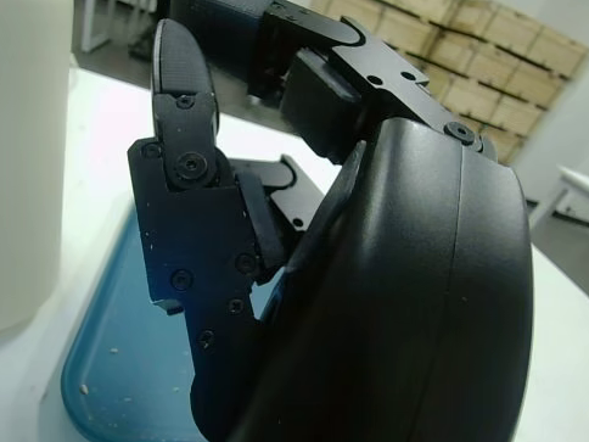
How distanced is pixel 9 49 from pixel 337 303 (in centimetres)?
12.4

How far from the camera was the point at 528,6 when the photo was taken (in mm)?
2929

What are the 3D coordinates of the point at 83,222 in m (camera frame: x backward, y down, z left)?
(-0.260, 0.001, 0.154)

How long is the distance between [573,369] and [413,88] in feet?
1.321

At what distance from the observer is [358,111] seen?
92 mm

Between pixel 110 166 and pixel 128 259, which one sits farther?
pixel 110 166

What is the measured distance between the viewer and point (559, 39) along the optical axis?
2.641m

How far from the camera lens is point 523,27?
8.494 ft

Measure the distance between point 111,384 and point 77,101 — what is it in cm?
36.0

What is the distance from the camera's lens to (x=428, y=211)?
0.063m

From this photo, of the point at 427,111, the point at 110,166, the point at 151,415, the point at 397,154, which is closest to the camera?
the point at 397,154

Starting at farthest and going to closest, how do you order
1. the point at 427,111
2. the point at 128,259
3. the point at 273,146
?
the point at 273,146, the point at 128,259, the point at 427,111

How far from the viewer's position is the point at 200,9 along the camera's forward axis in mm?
96

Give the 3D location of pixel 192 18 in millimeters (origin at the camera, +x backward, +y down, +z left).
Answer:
(-98, -56, 28)

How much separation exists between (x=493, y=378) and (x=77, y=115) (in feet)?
1.461

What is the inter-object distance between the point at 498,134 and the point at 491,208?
345.6 cm

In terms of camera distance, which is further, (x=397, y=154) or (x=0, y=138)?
(x=0, y=138)

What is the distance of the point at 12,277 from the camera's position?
15.6cm

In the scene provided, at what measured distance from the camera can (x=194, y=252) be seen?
0.242 feet

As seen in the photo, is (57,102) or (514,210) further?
(57,102)

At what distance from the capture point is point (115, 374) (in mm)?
180

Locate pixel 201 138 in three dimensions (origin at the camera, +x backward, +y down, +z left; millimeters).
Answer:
(-80, -19, 21)

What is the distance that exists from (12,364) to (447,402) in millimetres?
196
